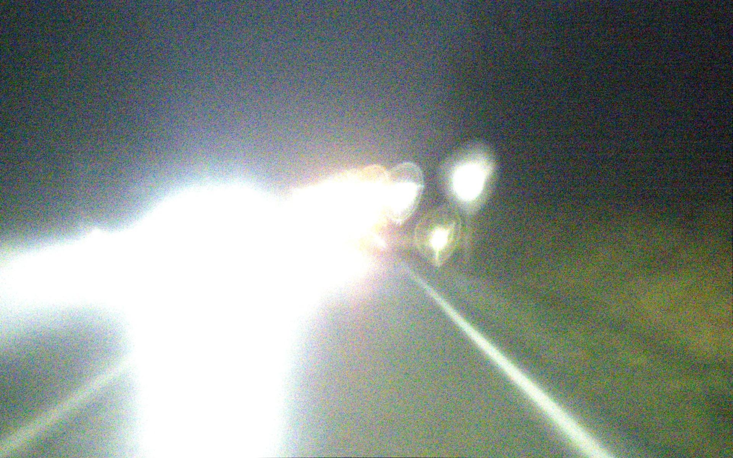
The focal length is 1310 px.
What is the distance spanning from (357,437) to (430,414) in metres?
1.07

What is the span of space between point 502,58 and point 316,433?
91.4 feet

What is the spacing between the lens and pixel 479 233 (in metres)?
36.1

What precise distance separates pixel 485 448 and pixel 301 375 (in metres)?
3.84

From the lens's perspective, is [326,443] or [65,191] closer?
[326,443]

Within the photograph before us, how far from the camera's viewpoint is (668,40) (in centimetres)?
3932

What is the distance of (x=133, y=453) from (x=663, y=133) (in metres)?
26.0

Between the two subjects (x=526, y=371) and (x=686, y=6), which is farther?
(x=686, y=6)

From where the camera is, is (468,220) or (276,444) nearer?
(276,444)

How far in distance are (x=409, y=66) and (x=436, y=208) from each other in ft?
13.0

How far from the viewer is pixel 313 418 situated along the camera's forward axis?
9.63m

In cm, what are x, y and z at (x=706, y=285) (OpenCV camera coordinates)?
(553, 98, 2114)

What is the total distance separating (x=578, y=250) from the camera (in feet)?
106

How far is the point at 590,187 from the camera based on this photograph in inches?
1405

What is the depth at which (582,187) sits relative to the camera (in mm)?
35727

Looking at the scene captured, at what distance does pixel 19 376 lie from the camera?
11692 mm

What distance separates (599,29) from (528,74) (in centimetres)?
702

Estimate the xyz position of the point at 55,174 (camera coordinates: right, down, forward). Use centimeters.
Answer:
(-1140, -183, 4834)

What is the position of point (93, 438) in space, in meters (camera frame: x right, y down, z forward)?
(-1.80, 1.41, 8.69)

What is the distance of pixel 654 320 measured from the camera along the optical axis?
19.4m

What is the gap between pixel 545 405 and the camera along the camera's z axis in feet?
33.6

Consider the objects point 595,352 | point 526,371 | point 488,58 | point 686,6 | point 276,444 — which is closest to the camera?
point 276,444

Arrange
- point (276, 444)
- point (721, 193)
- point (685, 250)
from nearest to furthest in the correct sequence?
point (276, 444) < point (685, 250) < point (721, 193)
